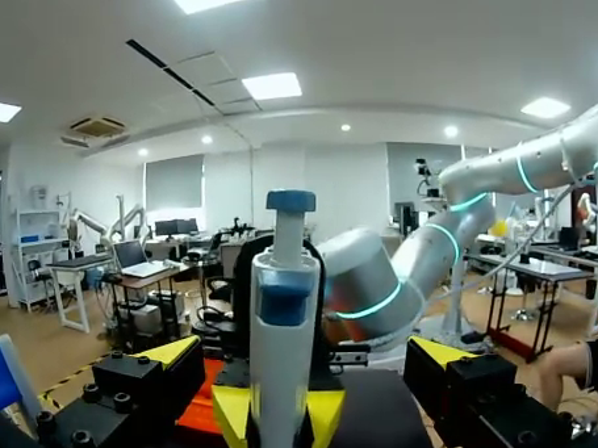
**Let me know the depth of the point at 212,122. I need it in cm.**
Somewhere near 376cm.

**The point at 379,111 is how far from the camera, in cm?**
It's about 349cm away.

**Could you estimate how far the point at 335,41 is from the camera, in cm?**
202cm from the camera.

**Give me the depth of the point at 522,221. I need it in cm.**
The point at 522,221 sits about 354cm away.

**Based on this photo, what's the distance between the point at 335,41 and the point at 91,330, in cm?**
380cm

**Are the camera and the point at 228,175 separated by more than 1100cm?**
no

